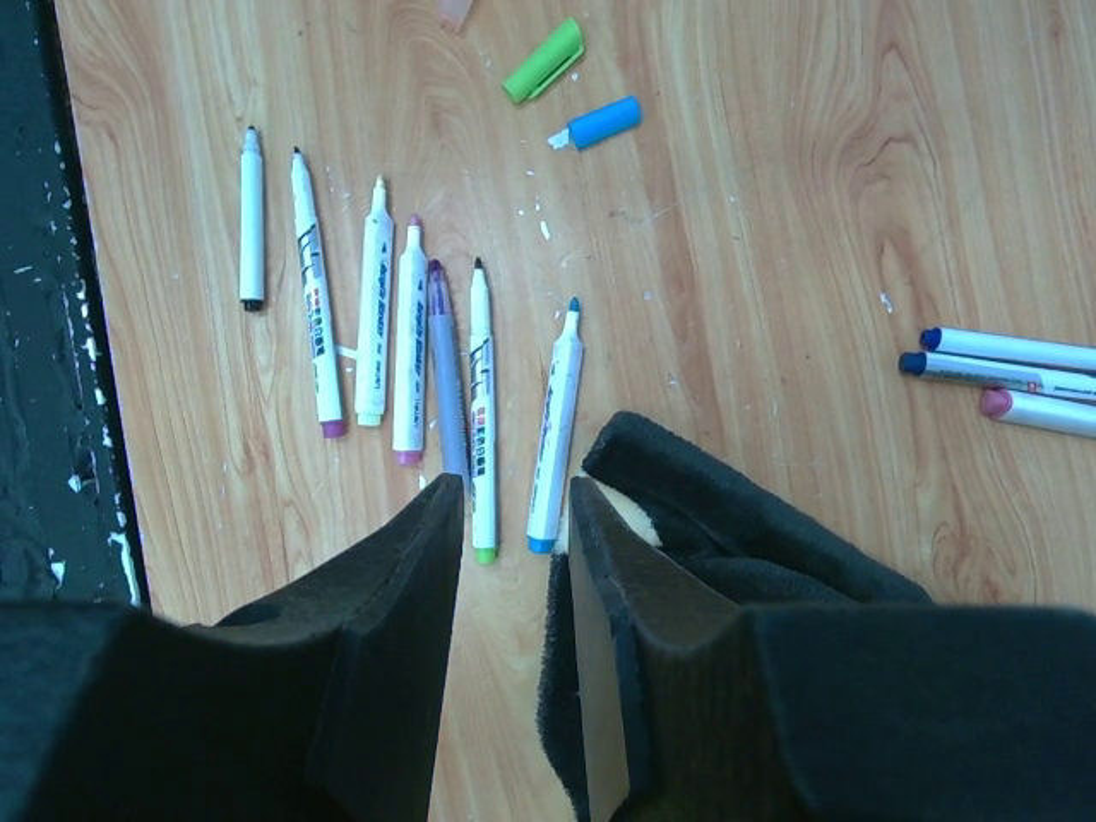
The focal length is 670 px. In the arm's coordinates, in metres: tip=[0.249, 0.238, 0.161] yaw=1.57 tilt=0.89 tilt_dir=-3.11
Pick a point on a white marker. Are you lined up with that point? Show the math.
White marker: at (550, 475)
Where the gripper would land if lowered straight down: (540, 460)
Offset right in the picture: about 0.004 m
Offset up in the picture: about -0.006 m
Picture right, in the arm's axes = (cos(yaw), sin(yaw)) = (cos(1.57), sin(1.57)) = (0.001, 1.000)
Picture up, in the arm's axes = (-sin(yaw), cos(yaw)) = (-1.000, 0.001)
Move = offset right * picture right + offset up * picture up = 0.004 * (0.001, 1.000) + (-0.006) * (-1.000, 0.001) = (0.006, 0.004) m
New position = tip + move = (0.249, 0.238) + (0.006, 0.004) = (0.255, 0.242) m
Distance to move = sqrt(0.006^2 + 0.004^2) = 0.007 m
Lined up (within 0.02 m)? 0.007 < 0.02, so yes
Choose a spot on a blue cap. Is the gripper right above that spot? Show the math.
Blue cap: at (595, 127)
Where the gripper would land if lowered straight down: (540, 460)
Offset right in the picture: about 0.023 m
Offset up in the picture: about 0.145 m
Picture right, in the arm's axes = (cos(yaw), sin(yaw)) = (cos(1.57), sin(1.57)) = (0.001, 1.000)
Picture up, in the arm's axes = (-sin(yaw), cos(yaw)) = (-1.000, 0.001)
Move = offset right * picture right + offset up * picture up = 0.023 * (0.001, 1.000) + 0.145 * (-1.000, 0.001) = (-0.145, 0.023) m
New position = tip + move = (0.249, 0.238) + (-0.145, 0.023) = (0.104, 0.261) m
Distance to move = sqrt((-0.145)^2 + 0.023^2) = 0.147 m
Lined up (within 0.02 m)? 0.147 >= 0.02, so no
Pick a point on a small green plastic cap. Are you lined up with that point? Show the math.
Small green plastic cap: at (560, 50)
Where the gripper would land if lowered straight down: (540, 460)
Offset right in the picture: about 0.008 m
Offset up in the picture: about 0.179 m
Picture right, in the arm's axes = (cos(yaw), sin(yaw)) = (cos(1.57), sin(1.57)) = (0.001, 1.000)
Picture up, in the arm's axes = (-sin(yaw), cos(yaw)) = (-1.000, 0.001)
Move = offset right * picture right + offset up * picture up = 0.008 * (0.001, 1.000) + 0.179 * (-1.000, 0.001) = (-0.179, 0.008) m
New position = tip + move = (0.249, 0.238) + (-0.179, 0.008) = (0.070, 0.246) m
Distance to move = sqrt((-0.179)^2 + 0.008^2) = 0.179 m
Lined up (within 0.02 m)? 0.179 >= 0.02, so no
